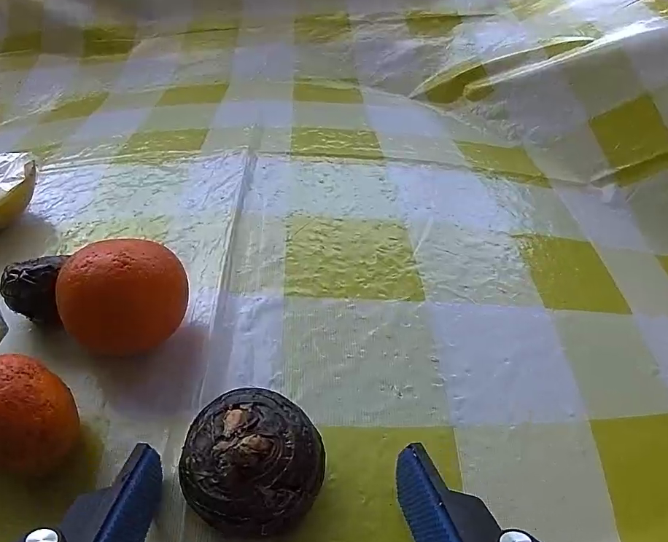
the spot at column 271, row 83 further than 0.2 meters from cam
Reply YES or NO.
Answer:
YES
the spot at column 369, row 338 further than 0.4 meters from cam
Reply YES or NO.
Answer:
NO
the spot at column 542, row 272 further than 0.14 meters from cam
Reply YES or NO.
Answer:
YES
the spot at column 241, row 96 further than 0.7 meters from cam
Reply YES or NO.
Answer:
NO
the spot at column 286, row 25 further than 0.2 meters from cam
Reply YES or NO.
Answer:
YES
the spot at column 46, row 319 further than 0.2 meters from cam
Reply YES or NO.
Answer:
NO
